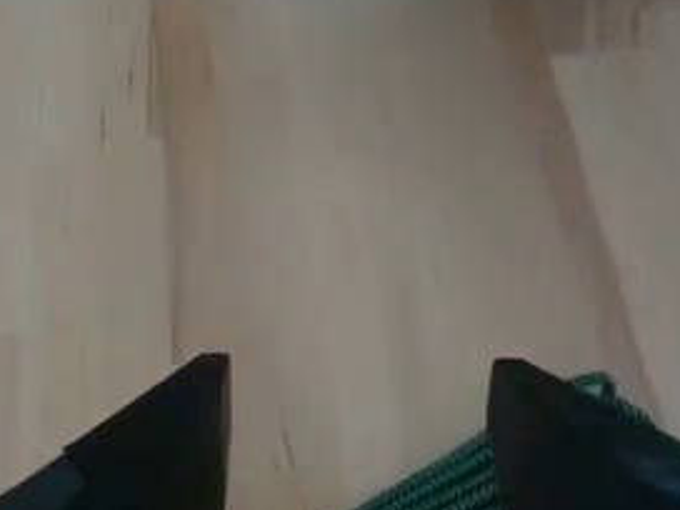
> distance camera the spot at [1, 183]
a) 54 centimeters
b) 27 centimeters
c) 14 centimeters
d) 7 centimeters
b) 27 centimeters
> Estimate depth: the spot at [603, 103].
a) 18 centimeters
b) 29 centimeters
c) 46 centimeters
b) 29 centimeters
> How far off is the spot at [138, 336] from whoever took this picture?
a) 42 centimeters
b) 14 centimeters
c) 25 centimeters
d) 8 centimeters
c) 25 centimeters
> What is the true 3D distance from the spot at [471, 253] to the spot at [428, 96]?
a) 2 centimeters
b) 6 centimeters
c) 3 centimeters
b) 6 centimeters
> Range to the spot at [46, 166]?
a) 42 centimeters
b) 65 centimeters
c) 101 centimeters
d) 27 centimeters
d) 27 centimeters
> What's the z-distance of the spot at [471, 253] from the camera?
a) 6 centimeters
b) 12 centimeters
c) 26 centimeters
c) 26 centimeters
> The spot at [253, 76] — depth?
a) 29 centimeters
b) 101 centimeters
c) 54 centimeters
a) 29 centimeters
> what depth is the spot at [428, 96] at
a) 15 centimeters
b) 29 centimeters
b) 29 centimeters
